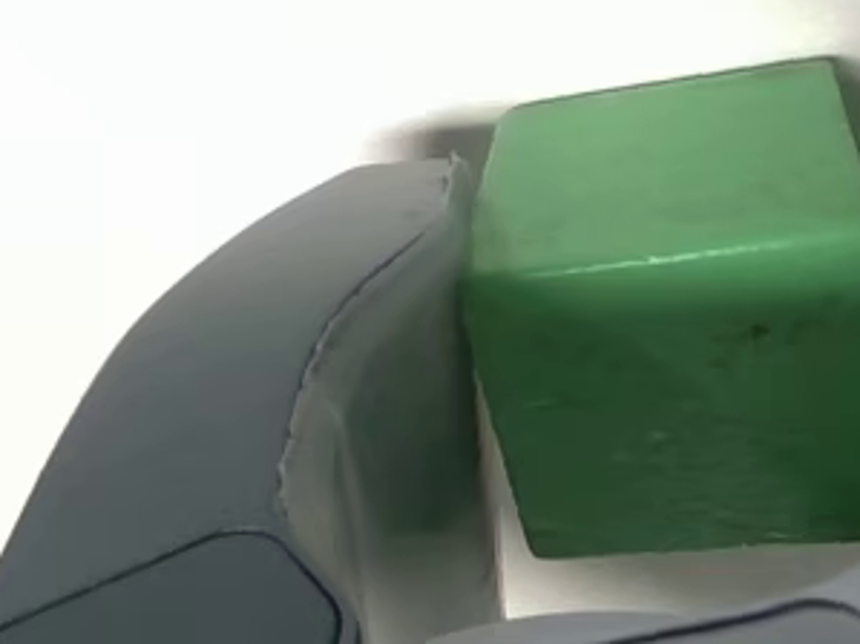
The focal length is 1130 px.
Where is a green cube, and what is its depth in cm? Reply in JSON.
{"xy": [683, 306], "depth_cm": 10.6}
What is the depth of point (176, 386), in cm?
8.7
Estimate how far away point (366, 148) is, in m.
0.15
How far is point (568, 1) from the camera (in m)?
0.13
